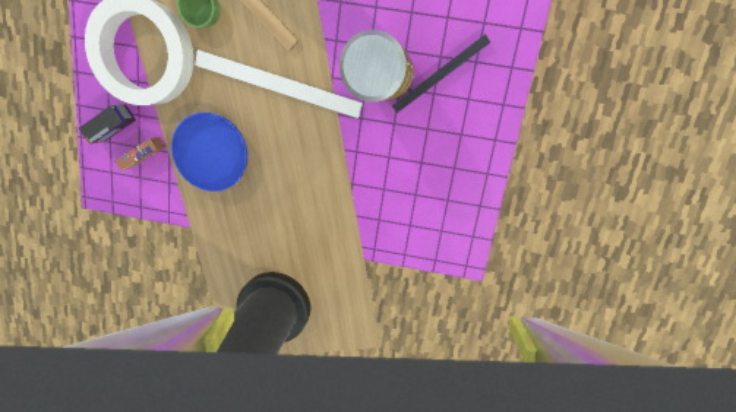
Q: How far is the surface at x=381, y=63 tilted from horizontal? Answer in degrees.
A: 0
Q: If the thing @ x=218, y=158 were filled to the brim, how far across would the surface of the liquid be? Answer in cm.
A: 8.4
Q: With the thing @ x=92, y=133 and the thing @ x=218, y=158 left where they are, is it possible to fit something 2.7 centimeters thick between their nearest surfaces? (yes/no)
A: Yes
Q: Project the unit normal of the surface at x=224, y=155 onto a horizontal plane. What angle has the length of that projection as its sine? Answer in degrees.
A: 0
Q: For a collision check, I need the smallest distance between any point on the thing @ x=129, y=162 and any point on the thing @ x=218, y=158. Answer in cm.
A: 1.8
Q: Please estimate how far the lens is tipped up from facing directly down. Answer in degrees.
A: 15
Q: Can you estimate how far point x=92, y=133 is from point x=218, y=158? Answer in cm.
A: 13.8
